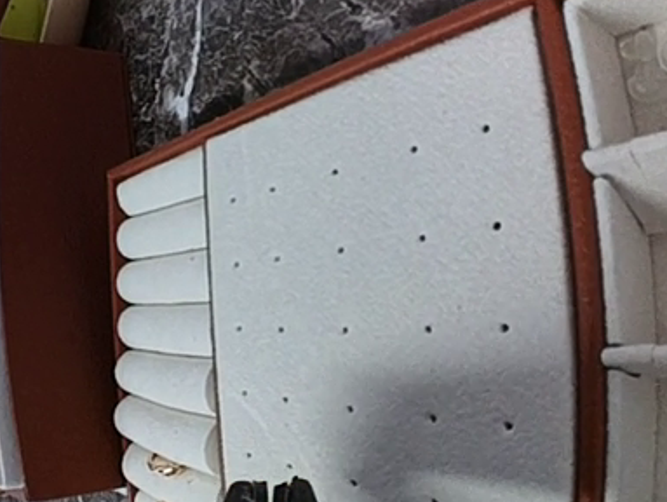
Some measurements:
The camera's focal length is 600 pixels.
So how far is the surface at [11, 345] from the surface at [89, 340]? 1.1 in.
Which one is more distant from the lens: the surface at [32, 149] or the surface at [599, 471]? The surface at [32, 149].
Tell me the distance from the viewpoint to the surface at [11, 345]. 6.7 in.
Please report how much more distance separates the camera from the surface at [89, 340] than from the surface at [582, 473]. 4.6 in.
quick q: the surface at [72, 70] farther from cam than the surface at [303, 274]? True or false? True.
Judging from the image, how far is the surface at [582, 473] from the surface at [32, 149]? 7.8 in.
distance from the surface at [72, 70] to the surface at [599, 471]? 8.7 in.
